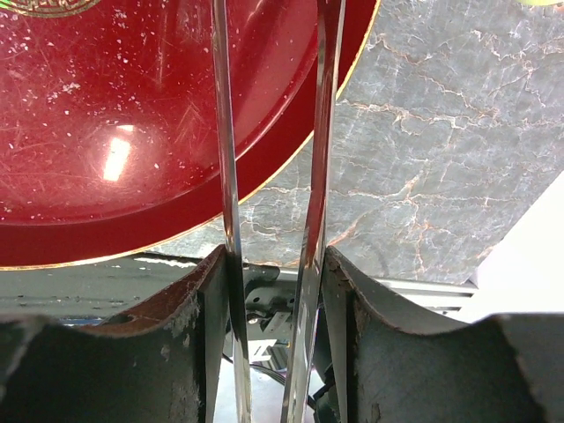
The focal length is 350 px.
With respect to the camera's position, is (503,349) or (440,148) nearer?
(503,349)

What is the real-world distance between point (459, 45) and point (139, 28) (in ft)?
0.703

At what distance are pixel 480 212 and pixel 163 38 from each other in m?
0.380

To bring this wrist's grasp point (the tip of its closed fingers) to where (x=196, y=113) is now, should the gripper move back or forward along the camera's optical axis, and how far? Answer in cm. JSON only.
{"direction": "forward", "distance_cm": 4.0}

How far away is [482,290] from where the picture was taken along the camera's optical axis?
525 millimetres

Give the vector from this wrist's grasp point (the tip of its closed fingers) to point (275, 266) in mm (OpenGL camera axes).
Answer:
(-2, -29, -149)

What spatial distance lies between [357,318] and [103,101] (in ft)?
0.509

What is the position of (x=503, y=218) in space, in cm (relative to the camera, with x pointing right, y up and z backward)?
(28.0, -0.7, -42.9)

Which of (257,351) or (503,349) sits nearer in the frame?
(503,349)

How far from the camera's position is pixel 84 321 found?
0.791 feet

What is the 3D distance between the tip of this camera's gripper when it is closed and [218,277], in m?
0.036

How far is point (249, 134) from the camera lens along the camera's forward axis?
21.1 cm

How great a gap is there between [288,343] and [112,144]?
0.279 metres

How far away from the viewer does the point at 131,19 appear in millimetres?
153

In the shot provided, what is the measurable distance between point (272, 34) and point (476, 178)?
27.2cm

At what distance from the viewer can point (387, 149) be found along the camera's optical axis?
273mm

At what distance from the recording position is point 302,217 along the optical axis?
278 millimetres

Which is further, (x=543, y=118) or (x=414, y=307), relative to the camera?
(x=543, y=118)

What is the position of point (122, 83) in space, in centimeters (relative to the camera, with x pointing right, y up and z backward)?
(-7.6, 6.2, -16.5)

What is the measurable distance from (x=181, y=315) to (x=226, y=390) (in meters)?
0.351

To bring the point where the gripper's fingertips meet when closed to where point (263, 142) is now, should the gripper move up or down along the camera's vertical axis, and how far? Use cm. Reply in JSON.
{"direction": "up", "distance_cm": 6.1}

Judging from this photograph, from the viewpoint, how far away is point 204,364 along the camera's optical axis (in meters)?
0.095

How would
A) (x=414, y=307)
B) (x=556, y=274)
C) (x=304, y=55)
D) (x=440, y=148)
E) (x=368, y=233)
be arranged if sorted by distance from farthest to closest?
(x=556, y=274) → (x=368, y=233) → (x=440, y=148) → (x=304, y=55) → (x=414, y=307)

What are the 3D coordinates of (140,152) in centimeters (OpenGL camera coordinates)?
(-7.7, 3.3, -18.9)

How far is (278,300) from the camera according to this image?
319 millimetres

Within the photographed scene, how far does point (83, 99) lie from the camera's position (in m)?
0.162

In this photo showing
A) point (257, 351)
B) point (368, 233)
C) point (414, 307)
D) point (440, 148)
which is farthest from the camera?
point (257, 351)
